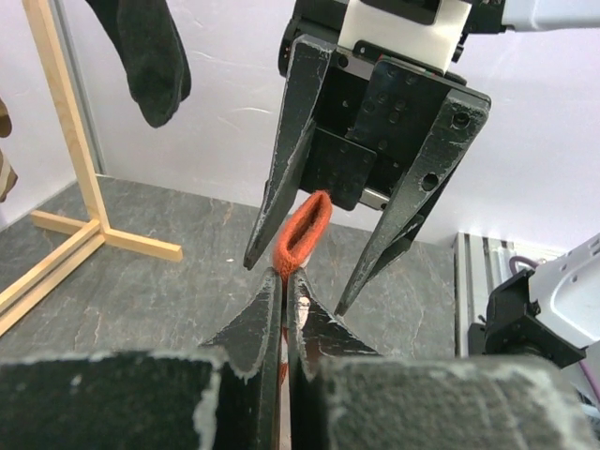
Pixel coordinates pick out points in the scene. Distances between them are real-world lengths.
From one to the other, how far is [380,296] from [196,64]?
1.521ft

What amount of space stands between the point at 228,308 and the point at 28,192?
441 millimetres

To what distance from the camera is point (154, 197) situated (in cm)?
74.0

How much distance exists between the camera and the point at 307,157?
0.243 m

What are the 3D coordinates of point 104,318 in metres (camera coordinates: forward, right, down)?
(0.509, -0.250, 0.119)

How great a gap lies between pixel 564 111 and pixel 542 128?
0.033 m

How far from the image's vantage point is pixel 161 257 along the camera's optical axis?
0.607m

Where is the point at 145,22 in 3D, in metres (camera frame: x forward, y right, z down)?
(0.330, -0.127, -0.167)

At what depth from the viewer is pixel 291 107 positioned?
8.38 inches

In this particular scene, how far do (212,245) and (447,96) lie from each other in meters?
0.496

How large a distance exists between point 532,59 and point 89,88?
2.353 ft

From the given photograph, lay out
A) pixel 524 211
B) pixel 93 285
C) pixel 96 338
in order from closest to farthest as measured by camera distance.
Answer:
pixel 96 338, pixel 93 285, pixel 524 211

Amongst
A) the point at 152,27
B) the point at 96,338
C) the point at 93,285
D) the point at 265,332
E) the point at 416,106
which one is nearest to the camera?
the point at 265,332

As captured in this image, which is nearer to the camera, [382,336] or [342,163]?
[342,163]

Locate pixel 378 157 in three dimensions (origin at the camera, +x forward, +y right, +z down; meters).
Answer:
(0.236, 0.045, -0.039)

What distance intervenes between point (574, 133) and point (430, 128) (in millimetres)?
486

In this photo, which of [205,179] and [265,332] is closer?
[265,332]

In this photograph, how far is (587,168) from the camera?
0.584m

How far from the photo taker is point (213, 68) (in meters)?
0.647

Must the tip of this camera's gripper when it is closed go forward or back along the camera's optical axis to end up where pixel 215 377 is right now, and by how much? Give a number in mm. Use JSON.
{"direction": "back", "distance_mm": 115}

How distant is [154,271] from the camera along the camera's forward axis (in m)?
0.582

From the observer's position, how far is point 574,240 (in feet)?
2.129

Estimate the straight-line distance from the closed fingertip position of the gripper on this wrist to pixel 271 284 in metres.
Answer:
0.025

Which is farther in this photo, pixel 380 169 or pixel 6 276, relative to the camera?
pixel 6 276

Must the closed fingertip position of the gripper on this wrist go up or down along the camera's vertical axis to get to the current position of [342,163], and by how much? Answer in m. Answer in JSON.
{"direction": "up", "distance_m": 0.056}

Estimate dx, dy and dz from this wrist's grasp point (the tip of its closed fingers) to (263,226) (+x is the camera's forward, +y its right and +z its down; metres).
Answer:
(0.065, -0.014, -0.018)

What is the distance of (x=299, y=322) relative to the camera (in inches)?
3.73
